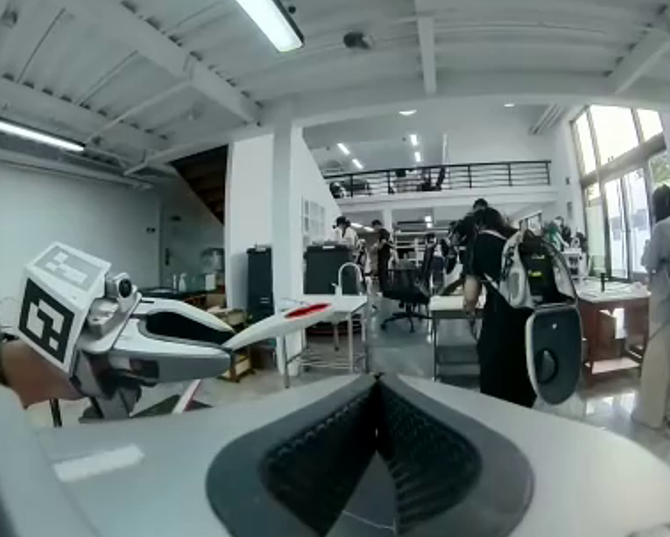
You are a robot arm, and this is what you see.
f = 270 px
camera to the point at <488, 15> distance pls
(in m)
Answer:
It's 1.227 m away.
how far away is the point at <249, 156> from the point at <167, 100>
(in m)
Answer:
Close to 1.200 m.
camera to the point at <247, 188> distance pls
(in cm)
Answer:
It's about 336.2 cm away.
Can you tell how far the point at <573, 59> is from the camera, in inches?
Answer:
That's 54.4 in.
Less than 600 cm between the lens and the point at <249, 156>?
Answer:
Yes.
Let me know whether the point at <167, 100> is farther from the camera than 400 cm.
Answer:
No.
